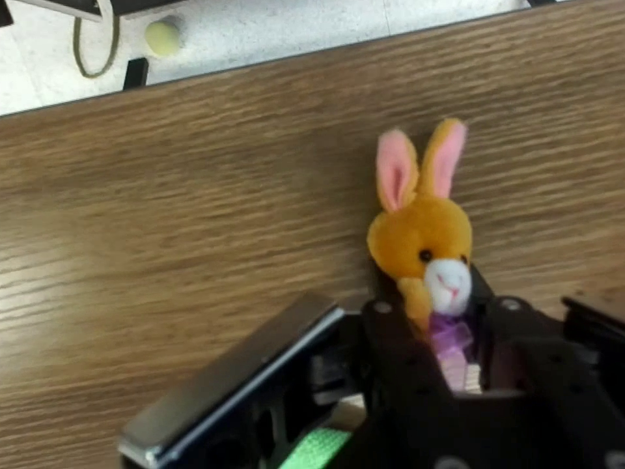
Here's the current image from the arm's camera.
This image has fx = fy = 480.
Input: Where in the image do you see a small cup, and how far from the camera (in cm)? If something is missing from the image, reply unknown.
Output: unknown
Input: distance camera the toy seen at (x=421, y=232)
In cm, please. If something is missing from the image, reply unknown.
Output: 14.3 centimetres
Input: I'd like to know the distance between pixel (x=531, y=310) and pixel (x=286, y=284). In cm, please.
Output: 8.2 centimetres
